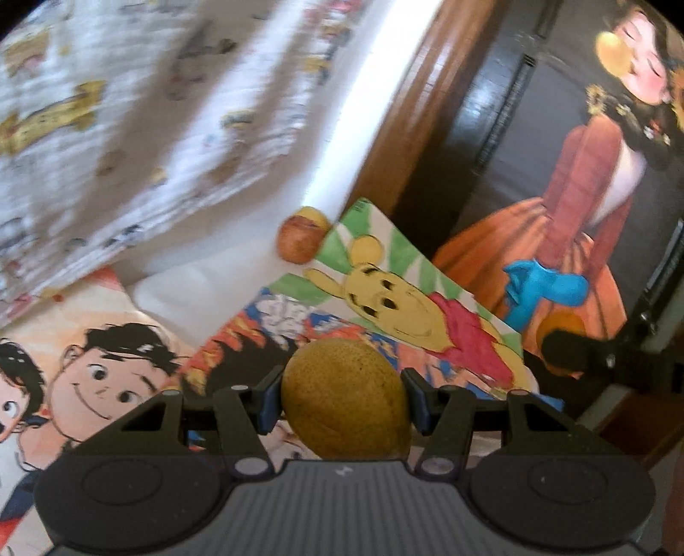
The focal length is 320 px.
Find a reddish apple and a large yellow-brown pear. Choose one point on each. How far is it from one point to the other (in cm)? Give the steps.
Reddish apple: pixel (297, 241), depth ~ 40.7 cm
Large yellow-brown pear: pixel (344, 395), depth ~ 11.4 cm
Difference across the image ~ 12.5 cm
Depth difference = 40.7 - 11.4 = 29.3 cm
Total distance = sqrt(difference across the image**2 + depth difference**2) = sqrt(12.5**2 + 29.3**2) = 31.9 cm
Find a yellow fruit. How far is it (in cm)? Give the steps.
Location: (311, 213)
Edge pixels: (299, 209), (330, 225)
Span in pixels = sqrt((330 - 299)**2 + (225 - 209)**2) = 35 px
True span ~ 5.3 cm
Distance from the camera = focal length * true span / span in pixels = 320 * 5.3 / 35 = 48.5 cm
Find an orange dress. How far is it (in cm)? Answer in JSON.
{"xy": [577, 192], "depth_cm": 56.4}
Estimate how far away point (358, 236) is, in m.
0.486
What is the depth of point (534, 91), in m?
0.499
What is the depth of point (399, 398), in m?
0.118
